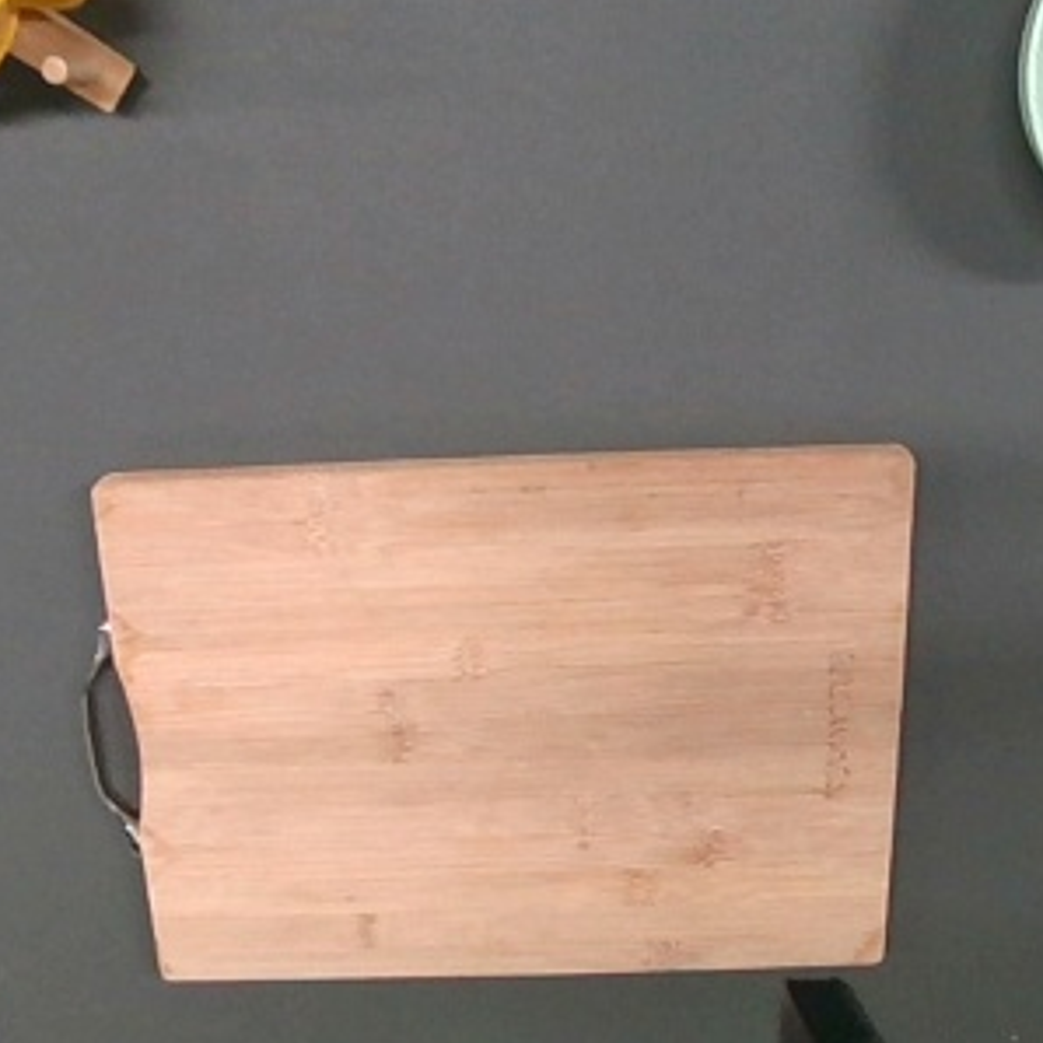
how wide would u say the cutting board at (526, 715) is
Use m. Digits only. 0.325
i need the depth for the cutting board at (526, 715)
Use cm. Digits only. 57.7
